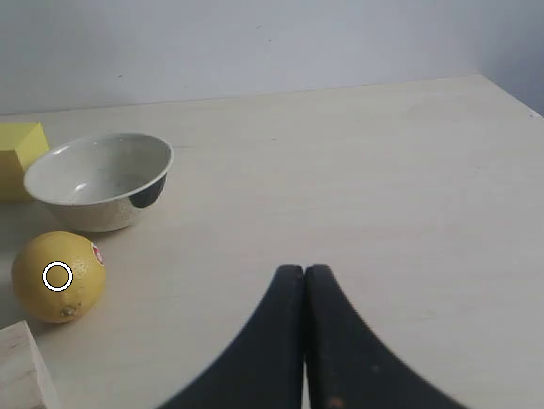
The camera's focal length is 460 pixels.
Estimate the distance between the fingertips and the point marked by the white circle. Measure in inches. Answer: about 10.0 inches
